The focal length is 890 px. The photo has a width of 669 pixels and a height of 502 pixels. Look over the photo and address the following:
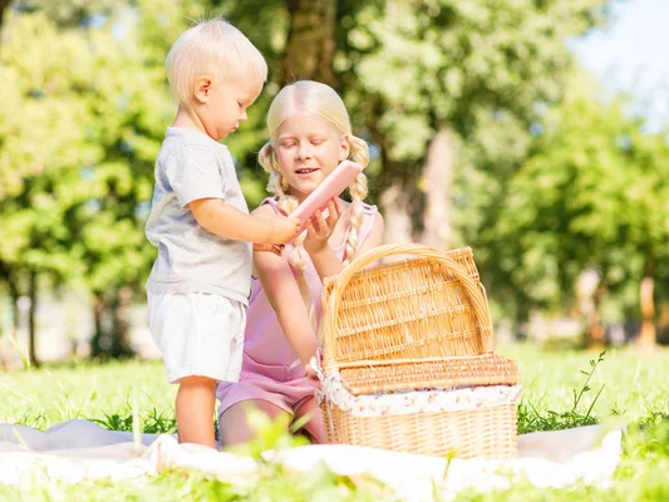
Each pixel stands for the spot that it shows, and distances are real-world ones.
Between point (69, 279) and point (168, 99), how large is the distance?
4.85 meters

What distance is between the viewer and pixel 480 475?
269 cm

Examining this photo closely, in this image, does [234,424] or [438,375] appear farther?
[234,424]

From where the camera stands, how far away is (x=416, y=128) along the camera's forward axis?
14.2m

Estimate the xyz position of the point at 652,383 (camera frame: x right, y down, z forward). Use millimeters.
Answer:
(1799, 750, 5018)

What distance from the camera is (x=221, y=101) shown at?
3296 mm

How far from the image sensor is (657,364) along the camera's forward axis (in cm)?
655

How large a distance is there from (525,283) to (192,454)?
87.0 ft

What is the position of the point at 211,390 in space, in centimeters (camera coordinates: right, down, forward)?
(-44, 50, 317)

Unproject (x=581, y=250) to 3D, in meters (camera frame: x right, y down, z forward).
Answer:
(5.69, -0.01, 20.39)

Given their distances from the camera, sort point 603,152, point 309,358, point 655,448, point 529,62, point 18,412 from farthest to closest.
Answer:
point 603,152, point 529,62, point 18,412, point 309,358, point 655,448

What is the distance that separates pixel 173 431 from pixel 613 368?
3.48m

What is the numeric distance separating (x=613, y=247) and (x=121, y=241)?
11.4 metres

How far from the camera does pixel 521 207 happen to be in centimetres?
2114

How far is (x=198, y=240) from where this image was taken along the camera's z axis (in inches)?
127

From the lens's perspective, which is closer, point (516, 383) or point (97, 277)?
point (516, 383)

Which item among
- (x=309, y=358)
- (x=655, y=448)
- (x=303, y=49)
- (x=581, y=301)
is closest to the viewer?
(x=655, y=448)

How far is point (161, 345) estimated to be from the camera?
3172 millimetres

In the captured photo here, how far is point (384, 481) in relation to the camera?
2.61 m

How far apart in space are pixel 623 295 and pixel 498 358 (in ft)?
90.2

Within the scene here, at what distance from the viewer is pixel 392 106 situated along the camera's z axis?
47.1ft

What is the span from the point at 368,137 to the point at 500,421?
1305 cm

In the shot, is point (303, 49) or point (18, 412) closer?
point (18, 412)
